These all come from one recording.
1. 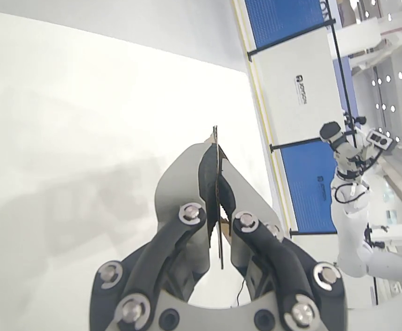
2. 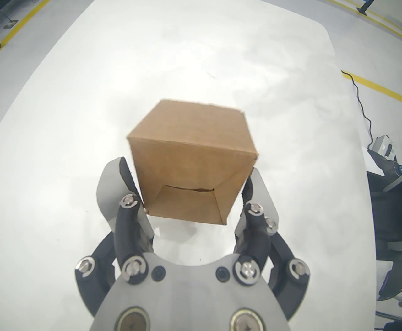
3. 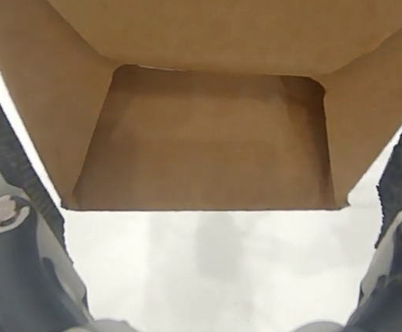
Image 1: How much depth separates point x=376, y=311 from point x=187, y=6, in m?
Roughly 1.379m.

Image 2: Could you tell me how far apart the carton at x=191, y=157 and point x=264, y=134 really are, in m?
Around 0.190m, point to point.

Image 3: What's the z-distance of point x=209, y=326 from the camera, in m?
Approximately 0.309m.

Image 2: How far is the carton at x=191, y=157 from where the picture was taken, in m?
That's 0.085m.

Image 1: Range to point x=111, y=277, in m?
Looks like 0.073m.

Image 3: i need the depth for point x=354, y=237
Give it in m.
Around 0.375m.

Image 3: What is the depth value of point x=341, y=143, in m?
Somewhere near 0.090m.

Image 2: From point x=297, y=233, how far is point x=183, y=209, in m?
Estimated: 0.171m.

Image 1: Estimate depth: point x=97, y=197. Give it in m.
Depth: 0.264m.

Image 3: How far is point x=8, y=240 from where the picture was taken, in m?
Roughly 0.076m from the viewpoint.

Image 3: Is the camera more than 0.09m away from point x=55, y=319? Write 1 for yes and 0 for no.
0

